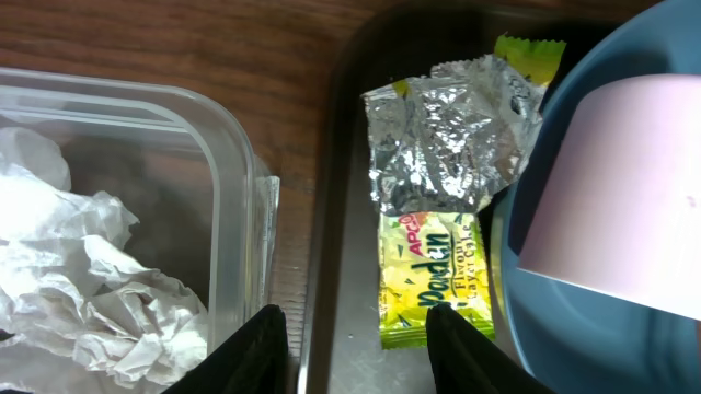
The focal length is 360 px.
**The point at 13,197 is how far from the camera? Reply in plain English.**
Roughly 13.0 centimetres.

**what depth is the point at 305,77 at
Reply in plain English.**
Somewhere near 17.5 centimetres.

**Looking at this photo, what's the depth of the point at 80,178? Reply in plain English.**
The point at 80,178 sits about 17.3 centimetres away.

**depth check: the point at 21,170 beyond the point at 385,359? Reply YES or NO.**
NO

**Can you measure the point at 21,170 to the point at 80,178? Reply in plain English.**
Approximately 4.4 centimetres.

**So how far away from us is the point at 422,213 in this picture? Reply in plain English.**
Close to 16.6 centimetres.

